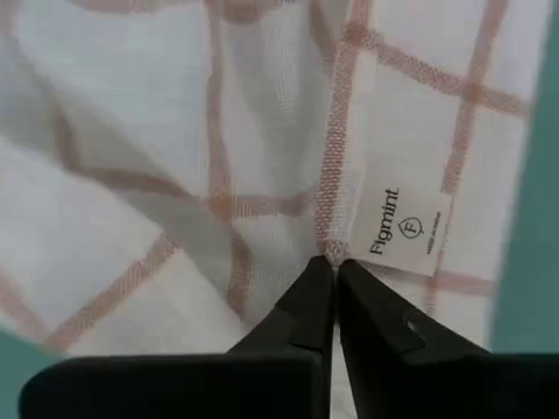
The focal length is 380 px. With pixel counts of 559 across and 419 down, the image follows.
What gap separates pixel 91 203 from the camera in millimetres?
129

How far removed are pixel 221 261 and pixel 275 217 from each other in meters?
0.025

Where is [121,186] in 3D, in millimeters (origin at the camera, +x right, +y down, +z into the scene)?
(-53, -8, 130)

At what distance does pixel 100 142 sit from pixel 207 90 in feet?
0.126

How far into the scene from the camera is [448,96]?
0.135 m

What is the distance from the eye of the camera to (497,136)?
0.467ft

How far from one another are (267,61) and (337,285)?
3.01 inches

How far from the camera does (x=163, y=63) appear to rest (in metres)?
0.122

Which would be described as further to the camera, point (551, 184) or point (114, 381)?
point (551, 184)

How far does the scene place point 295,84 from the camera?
12.4 cm

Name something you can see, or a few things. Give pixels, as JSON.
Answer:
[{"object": "small sewn label", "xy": [407, 227]}]

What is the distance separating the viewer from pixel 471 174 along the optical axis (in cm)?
14.1

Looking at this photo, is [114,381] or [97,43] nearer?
[114,381]

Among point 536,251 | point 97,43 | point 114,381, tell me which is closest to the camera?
point 114,381

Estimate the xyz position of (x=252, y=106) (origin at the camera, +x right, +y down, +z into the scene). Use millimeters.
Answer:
(-9, -35, 127)

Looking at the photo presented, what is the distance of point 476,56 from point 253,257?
0.109 m

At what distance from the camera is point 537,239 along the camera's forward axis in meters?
0.163

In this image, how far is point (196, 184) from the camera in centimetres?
12.9
